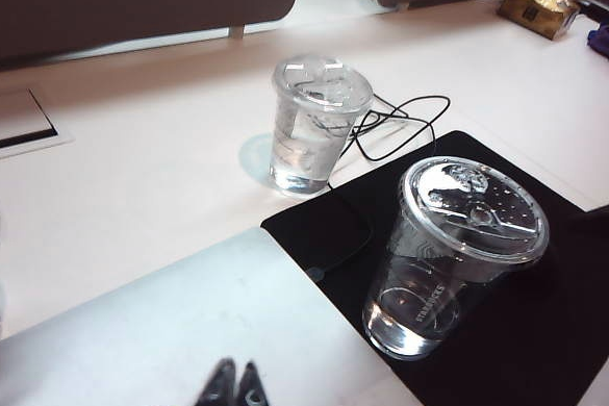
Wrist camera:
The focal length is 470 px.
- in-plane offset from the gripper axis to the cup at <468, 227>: Right: 123mm; down: 86mm.
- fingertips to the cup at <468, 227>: 238mm.
